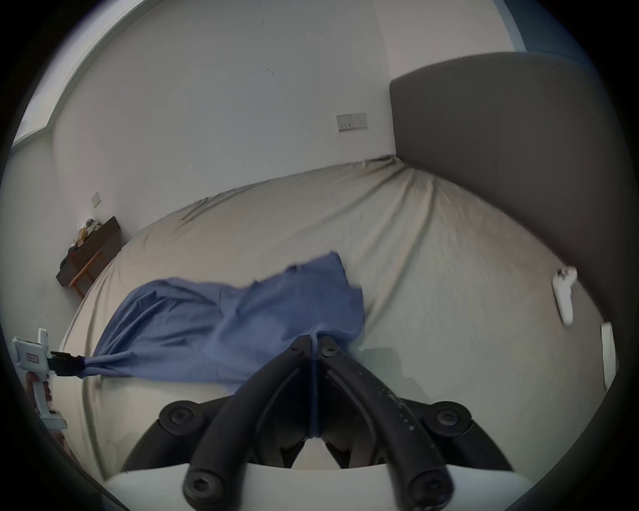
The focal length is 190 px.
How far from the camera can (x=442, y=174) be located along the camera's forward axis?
62.9 centimetres

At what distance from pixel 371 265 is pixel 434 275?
0.114 metres

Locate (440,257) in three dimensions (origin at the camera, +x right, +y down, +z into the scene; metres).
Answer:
(0.227, 0.002, 0.311)

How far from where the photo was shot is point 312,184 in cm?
79.3

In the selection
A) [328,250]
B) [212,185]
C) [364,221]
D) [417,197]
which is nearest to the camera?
[328,250]

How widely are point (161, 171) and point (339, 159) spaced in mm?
1192

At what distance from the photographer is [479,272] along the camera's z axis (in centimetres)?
25.8

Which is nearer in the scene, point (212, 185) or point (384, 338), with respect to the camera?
point (384, 338)

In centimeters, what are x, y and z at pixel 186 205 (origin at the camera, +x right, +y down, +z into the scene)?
(-92.0, -34.9, 107.2)

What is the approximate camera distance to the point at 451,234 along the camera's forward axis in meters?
0.355

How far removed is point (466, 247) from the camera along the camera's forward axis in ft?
1.033

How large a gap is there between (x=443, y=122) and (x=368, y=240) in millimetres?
601

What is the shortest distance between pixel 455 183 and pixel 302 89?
0.899 metres

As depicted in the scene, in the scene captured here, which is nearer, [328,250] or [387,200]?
[328,250]

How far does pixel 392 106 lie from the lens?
2.600ft

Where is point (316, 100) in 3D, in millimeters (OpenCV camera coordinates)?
(-20, -851, 809)

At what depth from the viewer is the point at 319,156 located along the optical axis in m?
1.009

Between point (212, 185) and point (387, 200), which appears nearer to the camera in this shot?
point (387, 200)

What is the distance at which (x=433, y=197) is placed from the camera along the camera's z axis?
505mm

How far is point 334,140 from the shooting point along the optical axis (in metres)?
0.957

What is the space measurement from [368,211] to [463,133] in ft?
1.500

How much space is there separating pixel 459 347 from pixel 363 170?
851 millimetres

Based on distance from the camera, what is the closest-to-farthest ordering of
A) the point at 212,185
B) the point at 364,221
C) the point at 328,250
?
the point at 328,250 → the point at 364,221 → the point at 212,185
